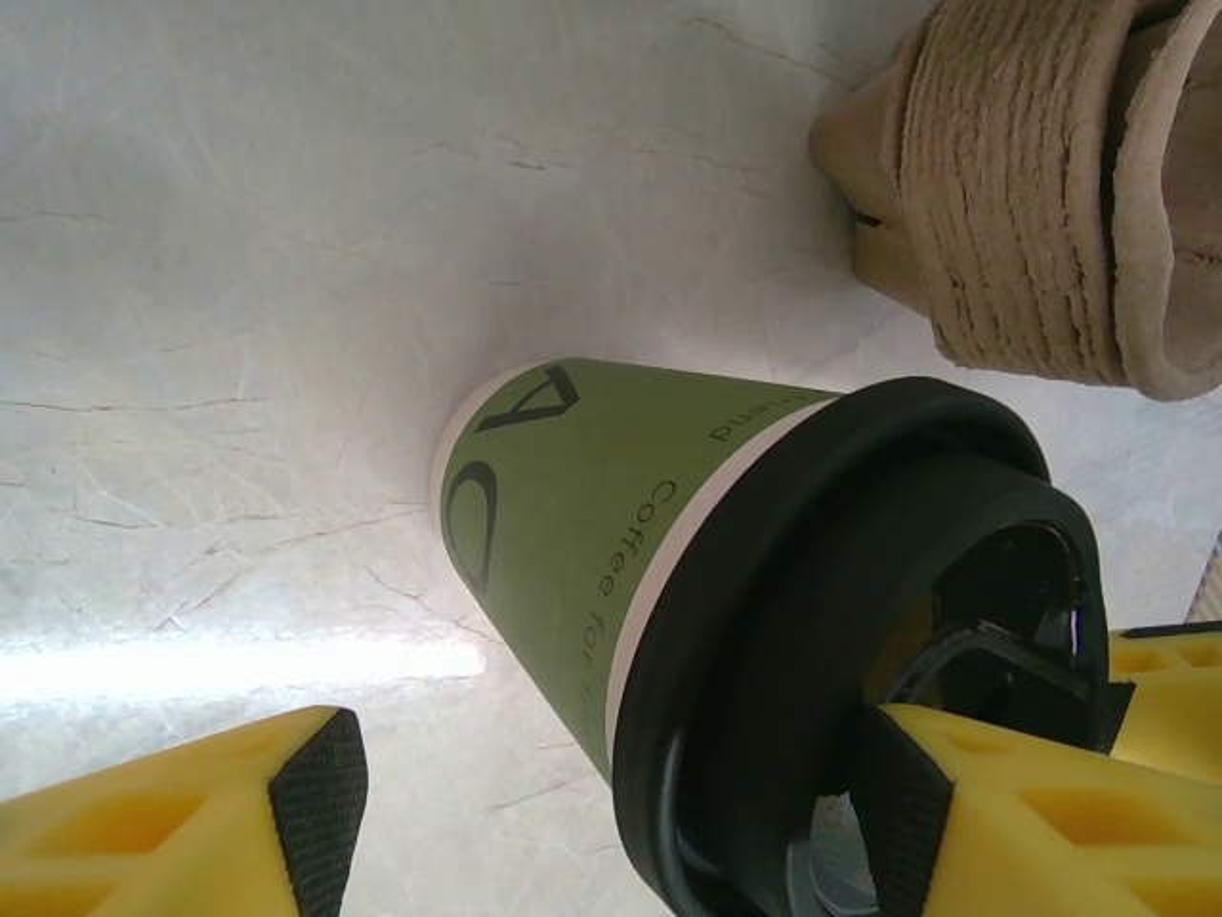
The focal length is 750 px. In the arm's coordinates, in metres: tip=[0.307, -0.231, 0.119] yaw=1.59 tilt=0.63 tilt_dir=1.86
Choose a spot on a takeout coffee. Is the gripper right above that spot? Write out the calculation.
Takeout coffee: pixel (611, 516)
Spot straight below the gripper: (606, 744)
Gap right in the image ≈ 0.015 m
Gap up in the image ≈ 0.021 m
Image right, in the arm's axes = (cos(yaw), sin(yaw)) = (cos(1.59), sin(1.59)) = (-0.019, 1.000)
Image up, in the arm's axes = (-sin(yaw), cos(yaw)) = (-1.000, -0.019)
Move = gap right × image right + gap up × image up = 0.015 × (-0.019, 1.000) + 0.021 × (-1.000, -0.019) = (-0.021, 0.015) m
Target = tip + move = (0.307, -0.231) + (-0.021, 0.015) = (0.286, -0.216) m
Distance to move = √((-0.021)² + 0.015²) = 0.026 m
Lined up (within 0.02 m)? 0.026 ≥ 0.02, so no
